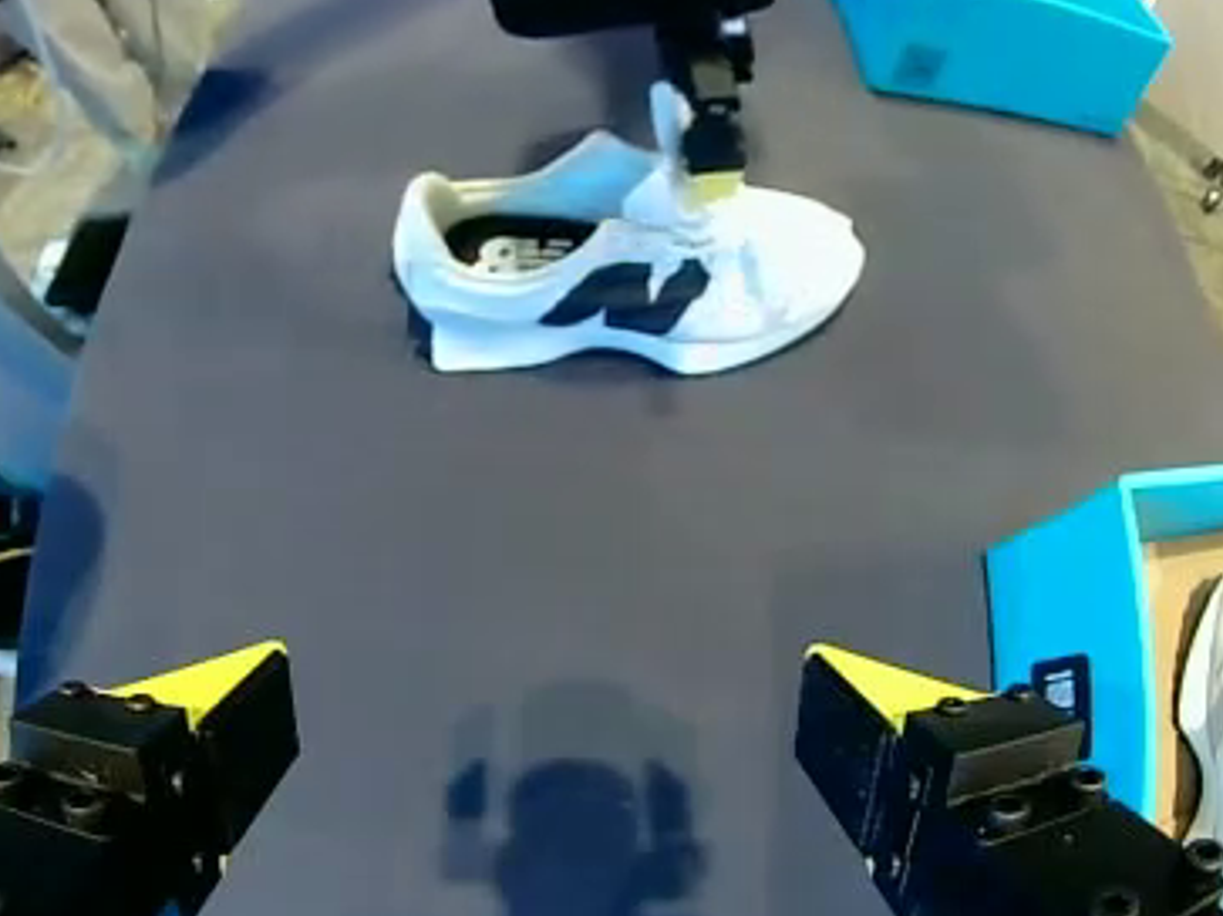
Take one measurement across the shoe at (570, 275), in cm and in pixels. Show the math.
Real size ≈ 24.4 cm
Edge pixels: (426, 331), (784, 193)
Size in pixels = sqrt((784 - 426)^2 + (331 - 193)^2) = 384 px
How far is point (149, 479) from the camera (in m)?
0.43
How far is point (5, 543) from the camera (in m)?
0.82
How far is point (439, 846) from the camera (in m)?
0.33
